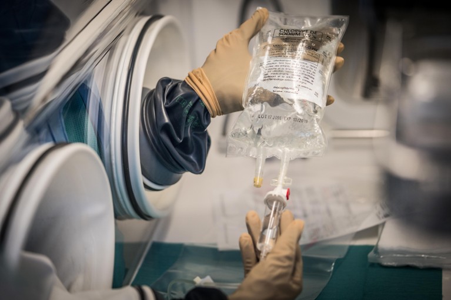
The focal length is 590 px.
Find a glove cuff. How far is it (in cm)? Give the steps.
Pixel: (204, 90)
Edge pixels: (192, 70), (219, 115)
Apparent size = sqrt((219 - 192)^2 + (115 - 70)^2) = 52 px
Physical size: about 6.9 cm
Distance from the camera = focal length * physical size / apparent size = 590 * 6.9 / 52 = 78.3 cm
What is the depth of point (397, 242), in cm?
88.1
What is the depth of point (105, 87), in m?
0.741
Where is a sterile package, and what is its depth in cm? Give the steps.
Pixel: (287, 88)
Edge pixels: (255, 185), (311, 17)
Apparent size = sqrt((311 - 255)^2 + (185 - 17)^2) = 177 px
Physical size: about 22.9 cm
Distance from the camera = focal length * physical size / apparent size = 590 * 22.9 / 177 = 76.3 cm
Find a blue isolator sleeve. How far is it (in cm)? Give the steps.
Pixel: (172, 132)
Edge pixels: (169, 184), (177, 80)
Apparent size = sqrt((177 - 169)^2 + (184 - 80)^2) = 104 px
Physical size: about 14.0 cm
Distance from the camera = focal length * physical size / apparent size = 590 * 14.0 / 104 = 79.4 cm
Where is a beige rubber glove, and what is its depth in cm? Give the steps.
Pixel: (231, 68)
Edge pixels: (197, 94), (341, 43)
Apparent size = sqrt((341 - 197)^2 + (94 - 43)^2) = 153 px
Physical size: about 20.5 cm
Distance from the camera = focal length * physical size / apparent size = 590 * 20.5 / 153 = 79.1 cm
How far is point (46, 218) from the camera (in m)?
0.620
